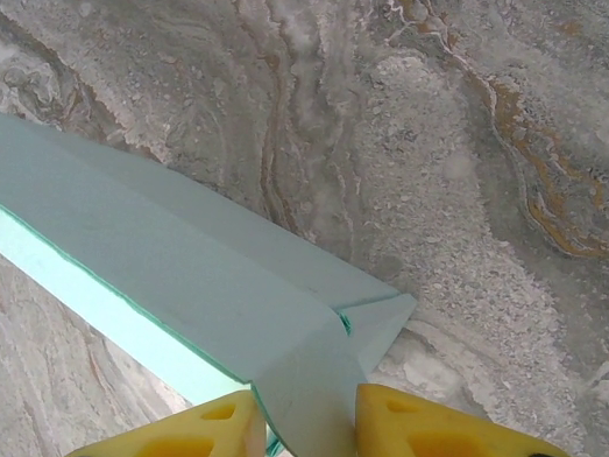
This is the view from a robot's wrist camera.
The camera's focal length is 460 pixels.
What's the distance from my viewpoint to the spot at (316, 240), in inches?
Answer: 8.8
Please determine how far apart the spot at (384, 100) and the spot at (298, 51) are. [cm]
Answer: 5.6
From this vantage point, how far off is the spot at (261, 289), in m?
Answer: 0.109
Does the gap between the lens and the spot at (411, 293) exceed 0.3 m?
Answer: No
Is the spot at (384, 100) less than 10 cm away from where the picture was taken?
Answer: No
